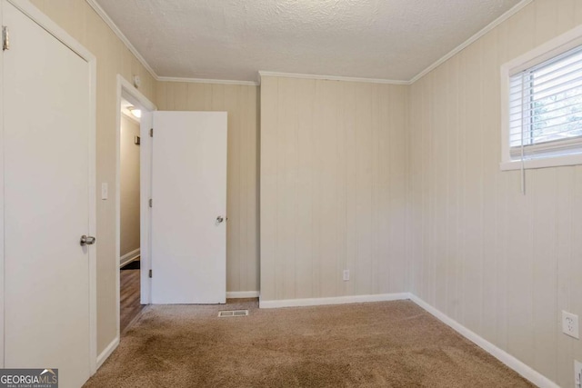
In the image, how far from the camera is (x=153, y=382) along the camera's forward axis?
170cm

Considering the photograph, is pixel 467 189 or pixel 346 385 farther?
pixel 467 189

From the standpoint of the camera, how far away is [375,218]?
300cm

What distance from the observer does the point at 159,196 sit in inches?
111

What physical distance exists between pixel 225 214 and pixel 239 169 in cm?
57

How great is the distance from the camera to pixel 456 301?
92.7 inches

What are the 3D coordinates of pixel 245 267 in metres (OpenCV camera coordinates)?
(-0.54, 0.87, 3.12)

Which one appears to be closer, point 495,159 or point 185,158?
point 495,159

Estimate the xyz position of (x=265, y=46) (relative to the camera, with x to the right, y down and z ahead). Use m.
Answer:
(-0.23, -1.29, 2.32)

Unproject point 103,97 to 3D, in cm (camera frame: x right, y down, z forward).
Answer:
(-134, -69, 188)

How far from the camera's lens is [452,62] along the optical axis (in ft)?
7.82

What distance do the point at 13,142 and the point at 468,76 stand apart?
3.01 metres

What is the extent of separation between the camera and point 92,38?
1.77 metres

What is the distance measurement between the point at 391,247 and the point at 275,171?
1.59 m

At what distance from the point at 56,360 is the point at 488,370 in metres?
2.68

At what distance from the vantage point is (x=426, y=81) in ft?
9.04

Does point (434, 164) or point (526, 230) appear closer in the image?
point (526, 230)

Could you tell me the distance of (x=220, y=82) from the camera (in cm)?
304

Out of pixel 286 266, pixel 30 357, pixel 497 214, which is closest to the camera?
pixel 30 357

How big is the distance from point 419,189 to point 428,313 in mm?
1274

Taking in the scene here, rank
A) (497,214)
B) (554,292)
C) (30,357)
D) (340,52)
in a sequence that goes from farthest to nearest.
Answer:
(340,52) → (497,214) → (554,292) → (30,357)

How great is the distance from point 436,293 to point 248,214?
2.13m

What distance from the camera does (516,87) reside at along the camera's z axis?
1833mm
